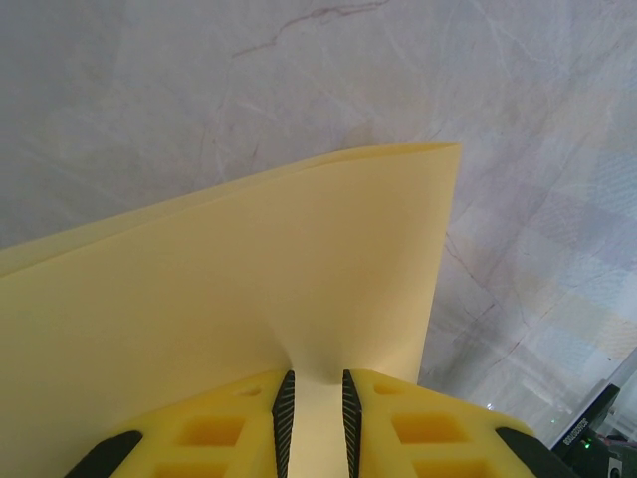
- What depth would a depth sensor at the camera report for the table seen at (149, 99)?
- 5.1 cm
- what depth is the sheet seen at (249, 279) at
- 7.2 cm
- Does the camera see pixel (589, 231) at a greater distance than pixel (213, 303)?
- yep
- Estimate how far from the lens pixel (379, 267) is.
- 9.4 cm
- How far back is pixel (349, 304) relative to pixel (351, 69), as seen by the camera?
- 2.6 cm
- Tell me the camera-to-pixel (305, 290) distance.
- 8.2 cm
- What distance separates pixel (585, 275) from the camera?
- 20.8 cm
